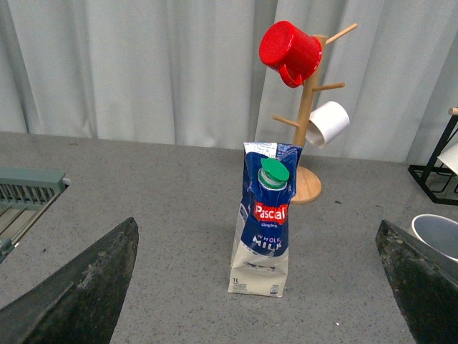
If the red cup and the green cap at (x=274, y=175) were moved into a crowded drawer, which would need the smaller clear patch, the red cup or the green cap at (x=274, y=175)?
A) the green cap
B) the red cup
A) the green cap
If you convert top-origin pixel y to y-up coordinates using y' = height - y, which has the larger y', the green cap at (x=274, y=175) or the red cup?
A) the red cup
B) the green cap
A) the red cup
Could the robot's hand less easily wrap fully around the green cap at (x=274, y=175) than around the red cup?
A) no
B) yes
A) no
